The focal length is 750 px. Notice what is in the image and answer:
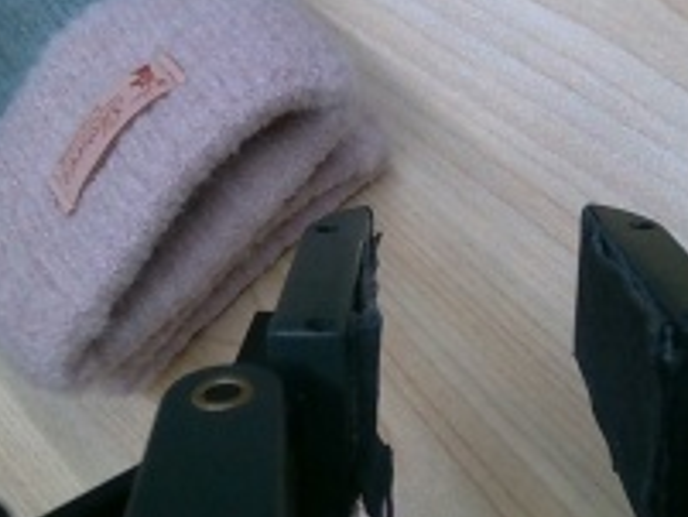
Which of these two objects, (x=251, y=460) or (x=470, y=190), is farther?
(x=470, y=190)

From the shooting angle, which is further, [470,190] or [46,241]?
[470,190]

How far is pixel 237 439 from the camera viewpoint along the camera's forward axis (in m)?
0.064

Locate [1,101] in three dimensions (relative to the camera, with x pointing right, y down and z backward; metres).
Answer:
(-0.071, -0.033, -0.162)

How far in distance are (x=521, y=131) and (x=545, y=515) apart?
0.257ft

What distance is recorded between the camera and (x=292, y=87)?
129mm

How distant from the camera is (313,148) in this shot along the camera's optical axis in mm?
141

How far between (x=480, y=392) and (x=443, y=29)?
83 mm

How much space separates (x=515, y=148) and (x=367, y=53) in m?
0.042

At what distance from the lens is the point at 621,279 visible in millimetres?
82

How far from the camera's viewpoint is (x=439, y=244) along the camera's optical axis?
0.156 metres

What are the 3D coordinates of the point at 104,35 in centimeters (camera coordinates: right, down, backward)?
(-4.5, -4.2, -14.3)

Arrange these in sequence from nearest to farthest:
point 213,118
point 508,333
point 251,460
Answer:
point 251,460 < point 213,118 < point 508,333

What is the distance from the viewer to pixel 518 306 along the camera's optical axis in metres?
0.149

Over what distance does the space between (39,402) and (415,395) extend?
0.081 meters

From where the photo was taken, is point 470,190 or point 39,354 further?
point 470,190

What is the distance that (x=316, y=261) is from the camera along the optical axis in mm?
89

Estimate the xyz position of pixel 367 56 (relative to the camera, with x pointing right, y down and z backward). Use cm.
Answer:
(0.6, -4.7, -17.1)

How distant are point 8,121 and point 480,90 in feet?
0.317

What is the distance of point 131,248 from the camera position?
127 mm

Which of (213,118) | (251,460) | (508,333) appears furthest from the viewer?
(508,333)

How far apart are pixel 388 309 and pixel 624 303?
0.077 meters

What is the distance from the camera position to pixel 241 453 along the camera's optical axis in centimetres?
6.3
